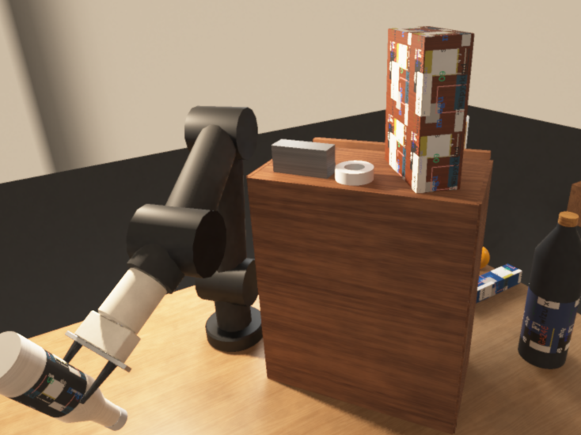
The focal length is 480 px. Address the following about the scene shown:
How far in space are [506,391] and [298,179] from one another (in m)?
0.560

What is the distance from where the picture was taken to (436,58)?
0.601 meters

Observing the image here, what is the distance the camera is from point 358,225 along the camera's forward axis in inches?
28.53

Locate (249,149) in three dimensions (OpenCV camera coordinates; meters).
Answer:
(-0.079, -0.133, 0.934)

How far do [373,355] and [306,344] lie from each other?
125mm

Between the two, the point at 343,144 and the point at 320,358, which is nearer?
the point at 320,358

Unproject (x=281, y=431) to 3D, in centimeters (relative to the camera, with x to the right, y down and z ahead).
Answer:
(-1.6, 37.2, 84.2)

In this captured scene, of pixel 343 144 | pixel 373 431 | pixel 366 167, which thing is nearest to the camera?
pixel 366 167

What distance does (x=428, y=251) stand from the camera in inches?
27.23

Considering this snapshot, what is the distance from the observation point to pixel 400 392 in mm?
824

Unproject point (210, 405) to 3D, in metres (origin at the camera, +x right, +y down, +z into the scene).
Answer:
(-0.148, 0.350, 0.905)

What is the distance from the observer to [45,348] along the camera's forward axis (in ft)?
3.558

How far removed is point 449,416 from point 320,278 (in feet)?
1.026

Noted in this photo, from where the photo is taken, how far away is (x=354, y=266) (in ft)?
2.489

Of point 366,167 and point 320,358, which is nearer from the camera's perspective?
point 366,167

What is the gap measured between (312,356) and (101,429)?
397mm

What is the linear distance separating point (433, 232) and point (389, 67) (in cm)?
26.6

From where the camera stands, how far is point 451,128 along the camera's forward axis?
64.3 cm

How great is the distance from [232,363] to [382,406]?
0.322 m

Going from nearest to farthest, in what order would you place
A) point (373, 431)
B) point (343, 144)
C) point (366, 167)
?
point (366, 167) → point (373, 431) → point (343, 144)

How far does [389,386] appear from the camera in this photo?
82.9cm

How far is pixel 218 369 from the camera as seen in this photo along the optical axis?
989mm
